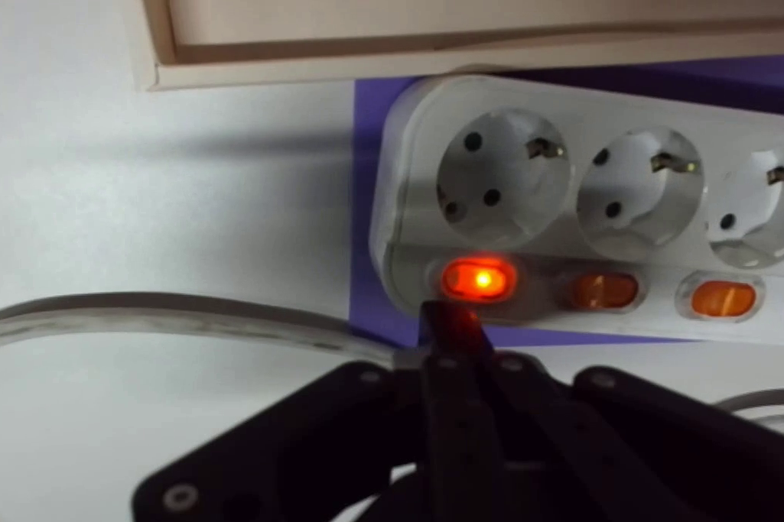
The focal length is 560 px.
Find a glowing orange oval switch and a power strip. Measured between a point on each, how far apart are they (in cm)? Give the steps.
Glowing orange oval switch: pixel (723, 299), depth ≈ 18.3 cm
Power strip: pixel (574, 184), depth ≈ 16.4 cm
Difference in the image plane ≈ 6.6 cm
Depth difference = 18.3 - 16.4 = 1.9 cm
Straight-line distance = √(difference in the image plane² + depth difference²) = √(6.6² + 1.9²) = 6.9 cm
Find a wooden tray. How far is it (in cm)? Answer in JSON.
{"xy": [207, 43], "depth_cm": 17.2}
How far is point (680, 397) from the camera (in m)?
0.116
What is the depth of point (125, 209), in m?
0.187
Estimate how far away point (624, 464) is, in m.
0.088
